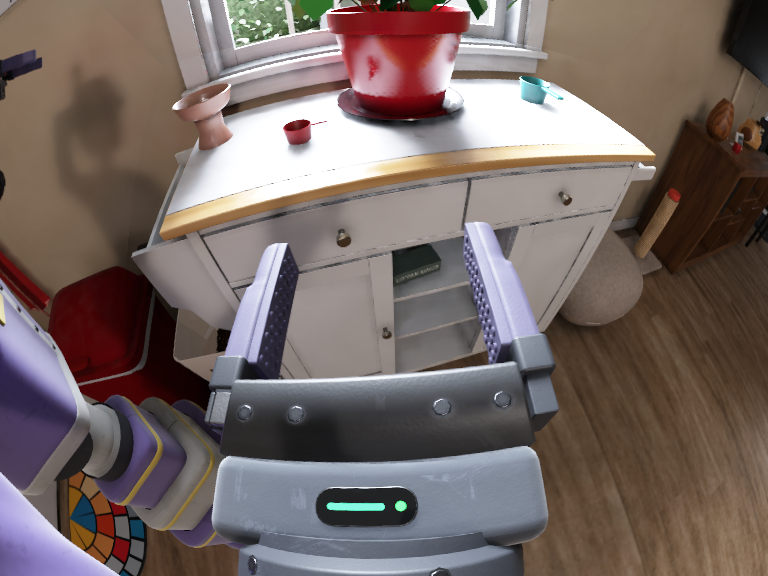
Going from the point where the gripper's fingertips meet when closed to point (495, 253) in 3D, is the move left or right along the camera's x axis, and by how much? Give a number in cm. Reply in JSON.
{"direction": "right", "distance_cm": 4.1}

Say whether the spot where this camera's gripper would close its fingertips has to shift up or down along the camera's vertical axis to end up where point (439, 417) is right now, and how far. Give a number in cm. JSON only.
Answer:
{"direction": "down", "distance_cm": 4.2}

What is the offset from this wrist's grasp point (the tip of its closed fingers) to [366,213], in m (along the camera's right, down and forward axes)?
(-0.025, -0.102, 0.381)

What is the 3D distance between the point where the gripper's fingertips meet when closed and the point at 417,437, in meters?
0.083

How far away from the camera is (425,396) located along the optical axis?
2.60 inches

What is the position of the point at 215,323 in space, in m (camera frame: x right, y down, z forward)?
(-0.360, 0.076, 0.635)

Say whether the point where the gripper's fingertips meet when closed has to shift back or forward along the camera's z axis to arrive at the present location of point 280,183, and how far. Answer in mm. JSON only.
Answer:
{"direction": "forward", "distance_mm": 318}

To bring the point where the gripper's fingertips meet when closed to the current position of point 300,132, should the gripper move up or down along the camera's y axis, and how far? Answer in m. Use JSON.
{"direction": "up", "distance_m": 0.245}

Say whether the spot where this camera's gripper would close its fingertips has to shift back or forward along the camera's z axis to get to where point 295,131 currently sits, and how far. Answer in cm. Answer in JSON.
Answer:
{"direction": "forward", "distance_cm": 36.2}

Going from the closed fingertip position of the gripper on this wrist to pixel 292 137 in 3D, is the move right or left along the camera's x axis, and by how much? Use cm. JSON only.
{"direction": "left", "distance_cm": 15.3}

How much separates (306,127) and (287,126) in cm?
4.9

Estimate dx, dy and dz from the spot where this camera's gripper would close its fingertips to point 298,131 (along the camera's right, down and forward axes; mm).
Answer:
(-140, -246, 364)

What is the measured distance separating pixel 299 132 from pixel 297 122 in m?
0.048

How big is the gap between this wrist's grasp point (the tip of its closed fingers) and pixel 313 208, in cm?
37.7

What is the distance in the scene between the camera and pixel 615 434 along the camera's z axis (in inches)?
37.07

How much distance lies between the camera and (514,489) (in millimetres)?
49

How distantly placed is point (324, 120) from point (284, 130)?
0.071 metres

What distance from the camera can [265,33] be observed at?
753.9 cm

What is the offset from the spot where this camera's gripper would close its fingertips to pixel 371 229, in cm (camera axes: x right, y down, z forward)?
(-1.8, -8.1, 41.1)

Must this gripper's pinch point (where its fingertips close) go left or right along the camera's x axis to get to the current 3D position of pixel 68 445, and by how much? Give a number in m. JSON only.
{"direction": "left", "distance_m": 0.323}
